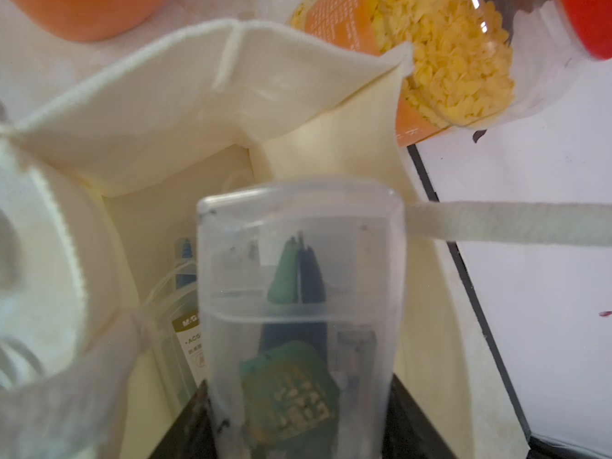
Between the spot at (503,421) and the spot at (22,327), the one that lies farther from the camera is the spot at (503,421).
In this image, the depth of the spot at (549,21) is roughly 5 inches.
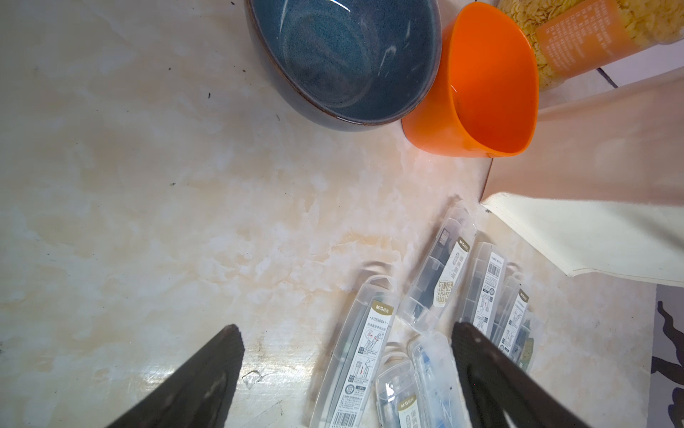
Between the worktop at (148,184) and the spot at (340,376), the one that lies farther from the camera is the spot at (340,376).
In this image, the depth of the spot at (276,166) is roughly 8 inches.
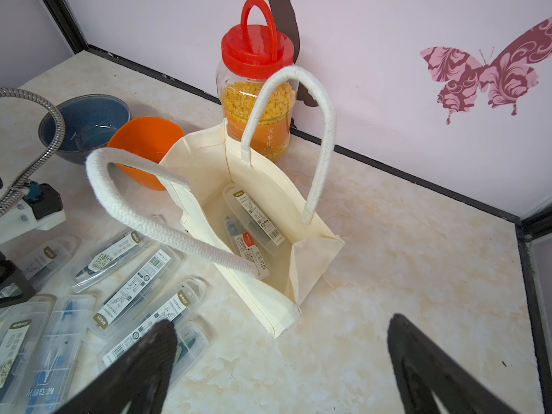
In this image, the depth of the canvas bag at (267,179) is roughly 13 inches.
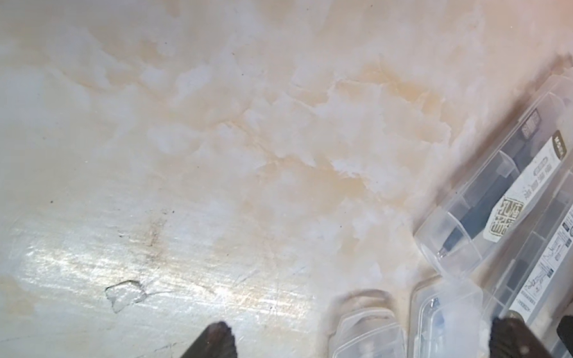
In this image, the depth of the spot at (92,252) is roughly 7 inches.
